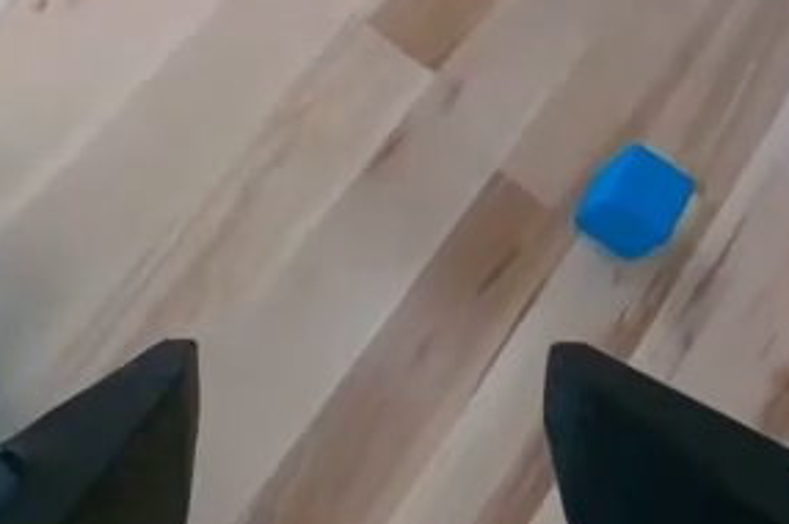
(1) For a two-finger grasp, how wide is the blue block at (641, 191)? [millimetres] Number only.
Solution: 35
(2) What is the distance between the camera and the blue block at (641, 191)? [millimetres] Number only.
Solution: 349
